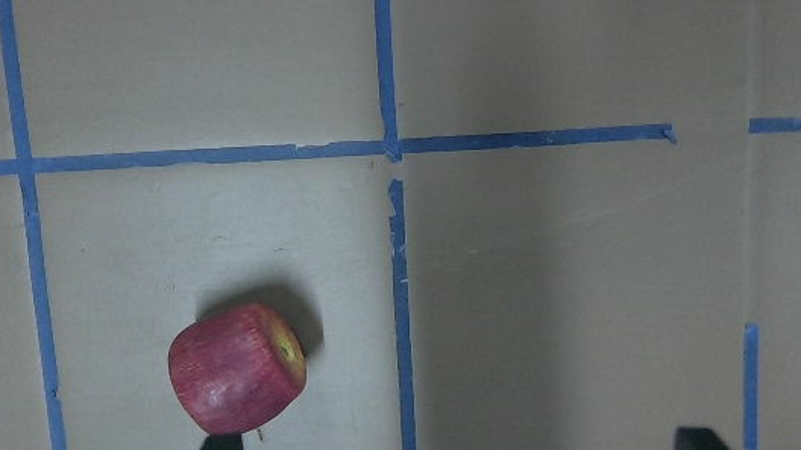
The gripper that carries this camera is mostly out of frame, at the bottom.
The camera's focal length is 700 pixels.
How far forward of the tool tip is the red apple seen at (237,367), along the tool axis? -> 256 mm or so.
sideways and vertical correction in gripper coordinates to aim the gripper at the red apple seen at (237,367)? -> The gripper should go 111 mm to the left and 75 mm down.
